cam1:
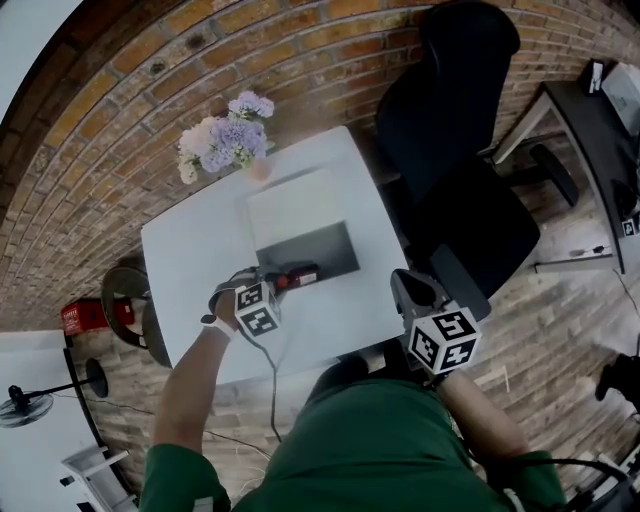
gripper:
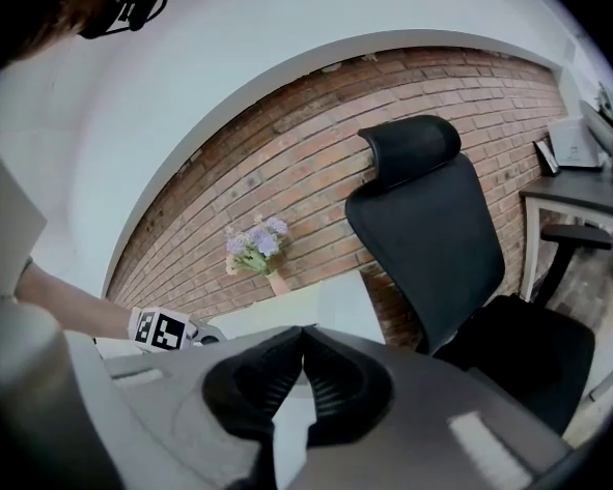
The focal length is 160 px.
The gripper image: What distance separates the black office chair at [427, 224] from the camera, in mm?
About 336mm.
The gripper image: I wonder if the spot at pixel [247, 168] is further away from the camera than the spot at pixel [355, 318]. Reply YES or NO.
YES.
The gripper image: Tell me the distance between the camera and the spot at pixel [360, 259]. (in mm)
About 547mm.
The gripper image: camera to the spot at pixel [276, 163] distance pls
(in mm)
About 501mm.
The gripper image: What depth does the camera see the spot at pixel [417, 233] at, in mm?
About 333mm.
